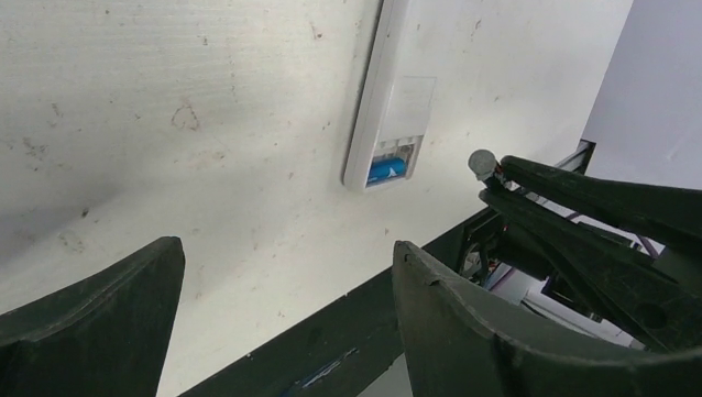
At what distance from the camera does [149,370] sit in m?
0.113

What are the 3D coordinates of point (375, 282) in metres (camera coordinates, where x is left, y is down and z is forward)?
(-0.017, 0.062, 0.358)

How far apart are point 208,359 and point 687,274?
20.7cm

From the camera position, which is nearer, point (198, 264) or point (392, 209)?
point (198, 264)

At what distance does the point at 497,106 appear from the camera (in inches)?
15.99

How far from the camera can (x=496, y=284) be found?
2.012 ft

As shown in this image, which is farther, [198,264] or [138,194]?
[198,264]

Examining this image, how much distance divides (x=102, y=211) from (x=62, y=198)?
16mm

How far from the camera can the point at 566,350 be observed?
69mm

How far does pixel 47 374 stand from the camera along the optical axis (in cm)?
6.7

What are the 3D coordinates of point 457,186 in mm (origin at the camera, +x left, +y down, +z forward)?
(-87, -10, 407)

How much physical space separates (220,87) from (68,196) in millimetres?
67

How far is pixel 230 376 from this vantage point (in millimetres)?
261

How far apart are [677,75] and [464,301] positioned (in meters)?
0.716

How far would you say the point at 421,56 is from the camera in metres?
0.248

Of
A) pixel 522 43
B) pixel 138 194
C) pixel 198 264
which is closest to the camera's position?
pixel 138 194

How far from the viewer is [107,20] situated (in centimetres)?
13.5

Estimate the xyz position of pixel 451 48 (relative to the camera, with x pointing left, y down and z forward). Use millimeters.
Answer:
(-63, -94, 306)

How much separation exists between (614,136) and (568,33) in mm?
328

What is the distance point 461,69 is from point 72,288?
0.290m

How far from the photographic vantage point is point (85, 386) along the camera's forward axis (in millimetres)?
80

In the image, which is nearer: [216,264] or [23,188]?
[23,188]

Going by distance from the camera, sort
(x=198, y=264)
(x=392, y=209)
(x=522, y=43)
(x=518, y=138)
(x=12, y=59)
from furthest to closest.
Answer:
1. (x=518, y=138)
2. (x=522, y=43)
3. (x=392, y=209)
4. (x=198, y=264)
5. (x=12, y=59)
